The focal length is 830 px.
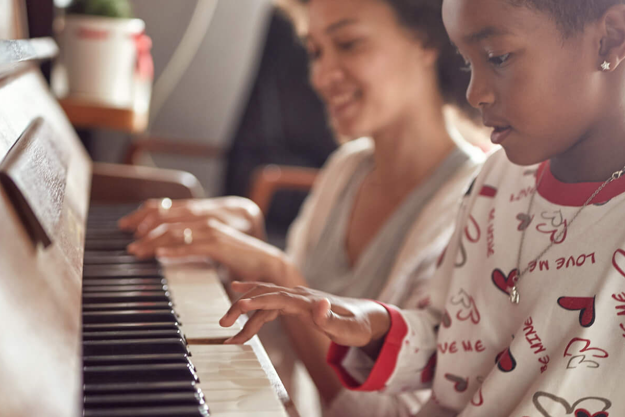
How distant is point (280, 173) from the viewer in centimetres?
273

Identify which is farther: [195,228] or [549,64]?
[195,228]

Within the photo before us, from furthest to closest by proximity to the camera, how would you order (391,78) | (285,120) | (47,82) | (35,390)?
(285,120), (47,82), (391,78), (35,390)

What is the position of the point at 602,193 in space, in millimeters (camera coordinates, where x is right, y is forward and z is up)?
(304, 895, 15)

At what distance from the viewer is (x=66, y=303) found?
69 cm

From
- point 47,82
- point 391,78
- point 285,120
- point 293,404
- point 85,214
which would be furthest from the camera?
point 285,120

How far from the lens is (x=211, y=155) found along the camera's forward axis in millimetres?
3154

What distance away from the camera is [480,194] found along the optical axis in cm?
108

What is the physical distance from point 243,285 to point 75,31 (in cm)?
128

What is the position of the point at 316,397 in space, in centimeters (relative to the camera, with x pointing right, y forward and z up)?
(1, 252, -58)

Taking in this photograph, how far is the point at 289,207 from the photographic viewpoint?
299cm

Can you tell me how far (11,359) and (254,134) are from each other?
9.25 feet

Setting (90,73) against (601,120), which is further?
(90,73)

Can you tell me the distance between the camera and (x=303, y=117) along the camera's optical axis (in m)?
3.26

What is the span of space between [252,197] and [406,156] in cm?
155

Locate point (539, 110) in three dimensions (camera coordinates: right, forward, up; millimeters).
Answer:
(231, 866, 100)

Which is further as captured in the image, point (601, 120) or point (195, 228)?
point (195, 228)

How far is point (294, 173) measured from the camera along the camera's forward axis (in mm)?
2789

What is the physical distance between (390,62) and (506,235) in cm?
56

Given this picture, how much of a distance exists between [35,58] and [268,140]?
1.86m

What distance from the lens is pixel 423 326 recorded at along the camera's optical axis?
1.04 meters

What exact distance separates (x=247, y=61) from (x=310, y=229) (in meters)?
2.45

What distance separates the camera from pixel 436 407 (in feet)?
3.42
